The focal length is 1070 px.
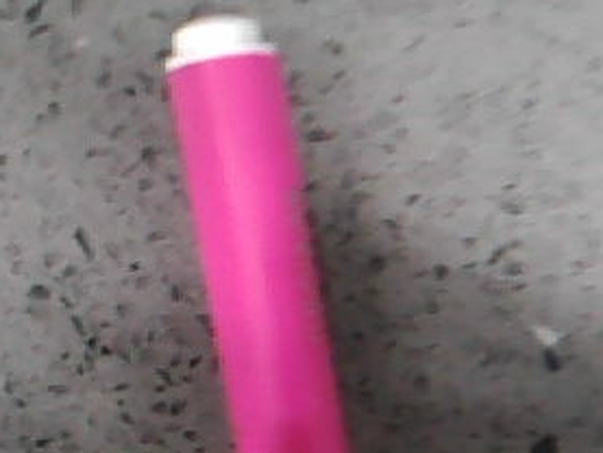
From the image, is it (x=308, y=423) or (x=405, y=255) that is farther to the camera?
(x=405, y=255)

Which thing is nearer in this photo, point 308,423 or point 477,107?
point 308,423

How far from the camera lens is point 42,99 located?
0.513 ft

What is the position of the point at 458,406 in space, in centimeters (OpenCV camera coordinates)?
(2.5, 2.9, 16.9)

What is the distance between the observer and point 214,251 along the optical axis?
146 millimetres

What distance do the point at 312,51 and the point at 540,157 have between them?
41 millimetres

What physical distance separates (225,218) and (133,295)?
23 millimetres

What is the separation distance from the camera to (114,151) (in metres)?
0.158

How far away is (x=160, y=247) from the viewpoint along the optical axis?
0.159 metres

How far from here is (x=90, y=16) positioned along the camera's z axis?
6.23 inches

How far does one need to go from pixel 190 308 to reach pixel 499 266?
0.164ft

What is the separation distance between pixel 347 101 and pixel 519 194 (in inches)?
1.27

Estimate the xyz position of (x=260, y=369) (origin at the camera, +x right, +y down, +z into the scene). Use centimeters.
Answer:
(-0.6, 1.9, 14.6)

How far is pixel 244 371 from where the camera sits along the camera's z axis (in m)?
0.145

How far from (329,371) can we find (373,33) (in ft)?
0.177

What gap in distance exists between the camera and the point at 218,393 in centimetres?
16.0

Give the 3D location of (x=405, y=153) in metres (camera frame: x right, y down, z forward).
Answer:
(0.016, -0.012, 0.168)

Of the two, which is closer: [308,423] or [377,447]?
[308,423]

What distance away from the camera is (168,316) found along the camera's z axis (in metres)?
0.159

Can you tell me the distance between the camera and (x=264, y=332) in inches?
5.71

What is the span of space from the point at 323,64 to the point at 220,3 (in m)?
0.018
